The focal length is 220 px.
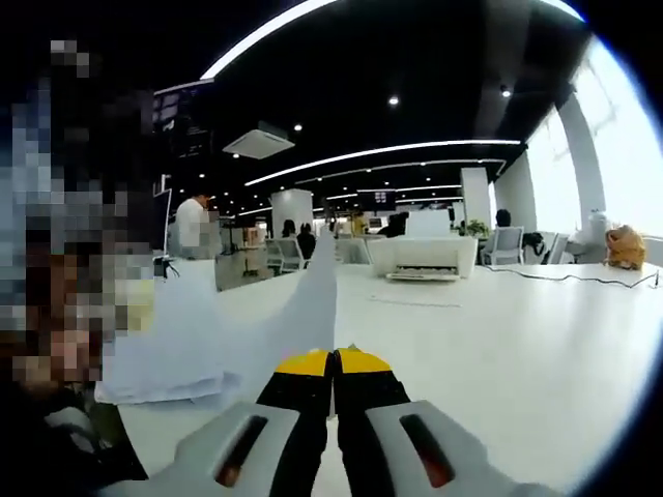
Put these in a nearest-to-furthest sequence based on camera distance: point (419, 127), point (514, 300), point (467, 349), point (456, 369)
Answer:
point (456, 369), point (467, 349), point (514, 300), point (419, 127)

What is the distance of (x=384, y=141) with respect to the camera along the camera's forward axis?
377.5cm

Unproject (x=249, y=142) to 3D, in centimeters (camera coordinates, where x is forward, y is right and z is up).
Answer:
(295.7, -130.4, 173.3)

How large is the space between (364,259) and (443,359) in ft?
3.283

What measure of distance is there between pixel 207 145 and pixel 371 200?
9.364ft

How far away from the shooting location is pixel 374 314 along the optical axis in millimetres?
464

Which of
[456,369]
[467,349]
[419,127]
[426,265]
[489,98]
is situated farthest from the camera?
[419,127]

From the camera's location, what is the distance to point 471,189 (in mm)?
4496

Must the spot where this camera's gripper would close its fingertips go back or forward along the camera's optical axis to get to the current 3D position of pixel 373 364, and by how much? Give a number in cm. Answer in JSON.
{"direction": "back", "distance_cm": 3.8}

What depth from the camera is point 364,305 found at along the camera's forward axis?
1.719 feet

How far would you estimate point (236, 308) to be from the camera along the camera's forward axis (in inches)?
20.99

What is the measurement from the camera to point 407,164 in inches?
193.45

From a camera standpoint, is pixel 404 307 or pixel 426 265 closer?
pixel 404 307

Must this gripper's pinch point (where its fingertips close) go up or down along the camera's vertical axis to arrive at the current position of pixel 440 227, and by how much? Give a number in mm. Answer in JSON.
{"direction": "up", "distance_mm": 174}

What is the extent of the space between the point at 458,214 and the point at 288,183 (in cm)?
470.4

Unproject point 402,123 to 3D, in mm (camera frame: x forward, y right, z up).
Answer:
(3073, 1182, 2158)

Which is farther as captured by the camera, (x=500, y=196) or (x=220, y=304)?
(x=500, y=196)

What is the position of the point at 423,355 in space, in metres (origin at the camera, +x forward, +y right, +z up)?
(0.274, 0.133, -0.151)

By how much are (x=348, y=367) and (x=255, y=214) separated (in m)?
5.715

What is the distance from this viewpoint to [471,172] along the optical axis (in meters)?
4.450

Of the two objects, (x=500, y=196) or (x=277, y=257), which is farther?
(x=500, y=196)

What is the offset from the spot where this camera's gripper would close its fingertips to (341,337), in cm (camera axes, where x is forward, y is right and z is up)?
(23.8, 0.5, -9.5)

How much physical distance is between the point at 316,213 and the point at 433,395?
582.4 centimetres

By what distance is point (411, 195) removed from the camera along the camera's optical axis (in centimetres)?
556.7

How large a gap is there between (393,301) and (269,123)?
3.333 metres

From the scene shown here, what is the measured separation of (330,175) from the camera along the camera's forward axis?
18.449 feet

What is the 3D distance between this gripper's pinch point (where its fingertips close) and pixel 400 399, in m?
0.067
